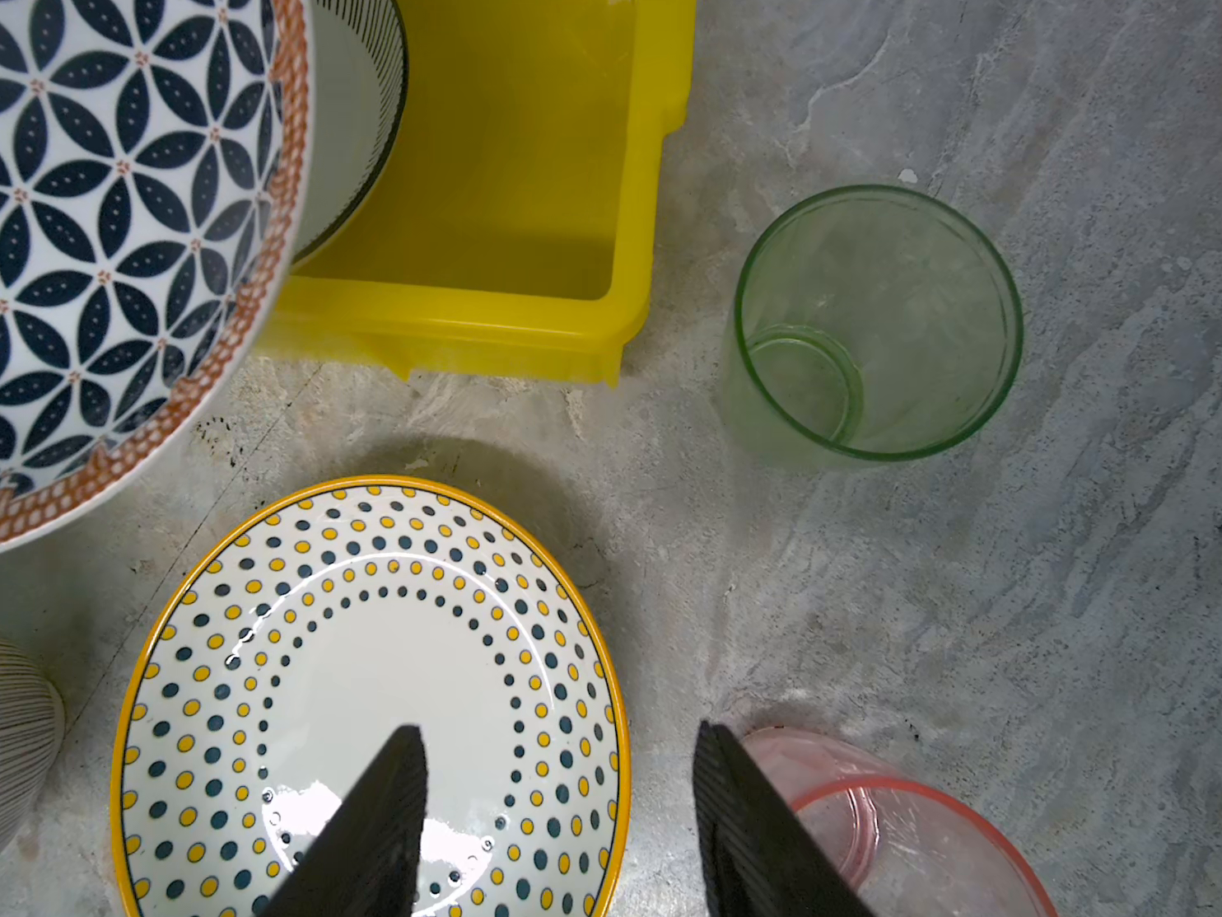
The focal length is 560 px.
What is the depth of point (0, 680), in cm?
21.4
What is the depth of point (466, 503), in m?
0.226
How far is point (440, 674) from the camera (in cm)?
24.2
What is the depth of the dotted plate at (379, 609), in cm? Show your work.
True span: about 20.0 cm
Edge pixels: (123, 707), (622, 710)
Apparent span = sqrt((622 - 123)^2 + (710 - 707)^2) = 499 px
Depth = focal length * true span / apparent span = 560 * 20.0 / 499 = 22.4 cm
